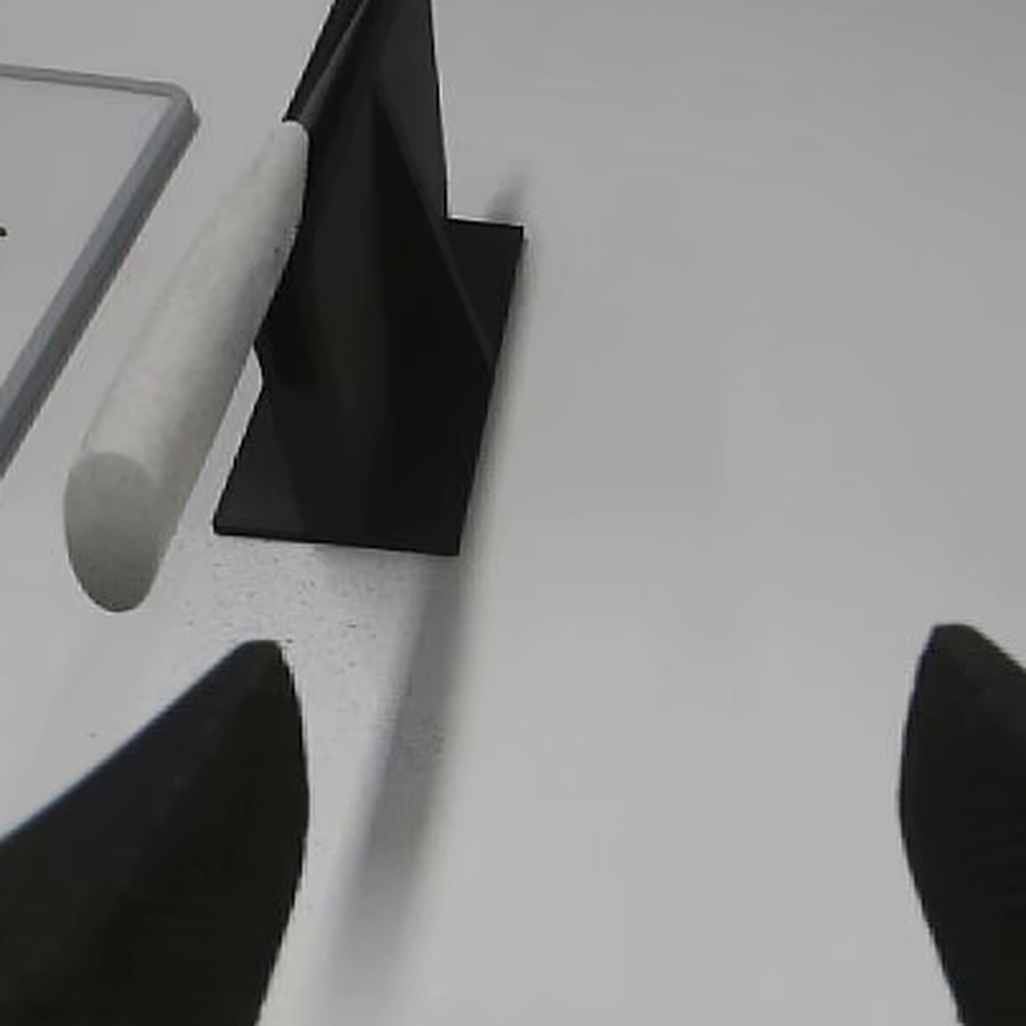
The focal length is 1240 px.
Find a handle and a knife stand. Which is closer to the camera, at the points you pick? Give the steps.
Handle: pixel (196, 354), depth ≈ 25.3 cm
Knife stand: pixel (379, 285), depth ≈ 38.4 cm
Compare the depths: 25.3 < 38.4
Closer: handle
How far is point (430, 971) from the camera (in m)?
0.321
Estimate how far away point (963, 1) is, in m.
0.621
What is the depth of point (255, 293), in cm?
28.0
